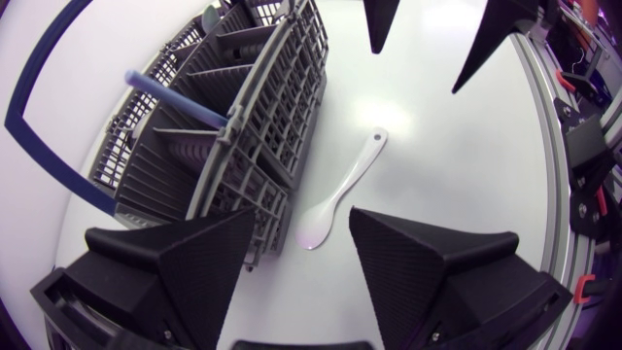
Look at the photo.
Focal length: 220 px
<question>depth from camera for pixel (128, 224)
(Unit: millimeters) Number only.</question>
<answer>112</answer>
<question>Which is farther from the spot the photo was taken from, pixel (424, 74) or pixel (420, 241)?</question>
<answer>pixel (424, 74)</answer>
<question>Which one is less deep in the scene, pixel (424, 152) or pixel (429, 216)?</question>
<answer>pixel (429, 216)</answer>
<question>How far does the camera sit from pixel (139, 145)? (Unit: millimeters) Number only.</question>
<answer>142</answer>
